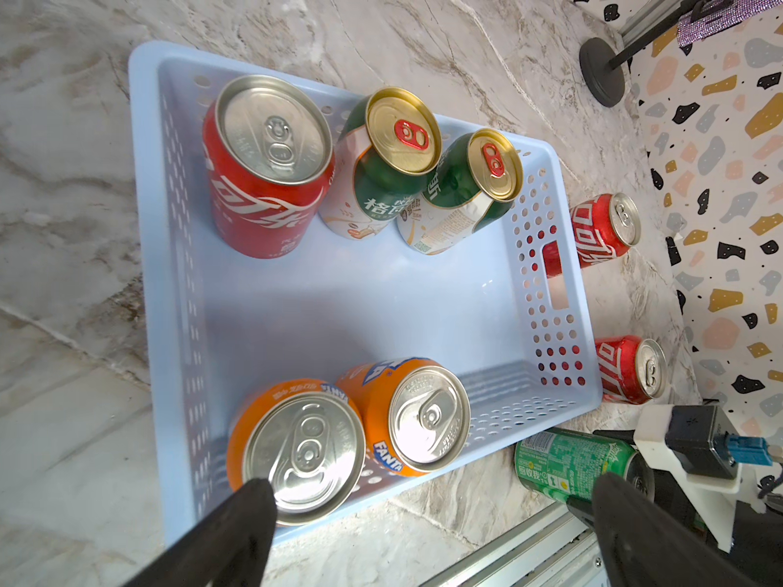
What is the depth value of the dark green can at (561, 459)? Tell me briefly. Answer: 30.1 cm or so.
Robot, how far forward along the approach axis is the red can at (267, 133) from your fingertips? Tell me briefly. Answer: 11.9 cm forward.
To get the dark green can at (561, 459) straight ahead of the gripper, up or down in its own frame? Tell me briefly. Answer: The gripper should go down.
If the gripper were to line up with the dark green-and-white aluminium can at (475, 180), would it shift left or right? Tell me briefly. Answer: Right, I think.
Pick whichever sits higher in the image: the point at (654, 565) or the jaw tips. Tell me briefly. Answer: The jaw tips are higher in the image.
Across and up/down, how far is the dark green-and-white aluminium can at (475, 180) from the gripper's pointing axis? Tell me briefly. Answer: Shift 3.0 cm to the right and 5.8 cm up.
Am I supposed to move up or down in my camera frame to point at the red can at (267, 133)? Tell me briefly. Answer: Up, in the camera frame.
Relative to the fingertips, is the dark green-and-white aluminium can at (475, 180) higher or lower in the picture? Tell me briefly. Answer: In the picture, the dark green-and-white aluminium can at (475, 180) appears higher than the fingertips.
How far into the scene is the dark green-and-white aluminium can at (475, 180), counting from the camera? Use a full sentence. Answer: The camera is 22.7 cm from the dark green-and-white aluminium can at (475, 180).
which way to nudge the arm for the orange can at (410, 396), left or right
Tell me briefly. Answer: For the orange can at (410, 396), it's left.
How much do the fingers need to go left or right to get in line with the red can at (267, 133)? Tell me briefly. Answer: Probably 8.1 cm to the left.
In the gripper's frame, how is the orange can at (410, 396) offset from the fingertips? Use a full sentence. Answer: Go 1.2 cm to the left, 3.5 cm down and 7.8 cm forward.
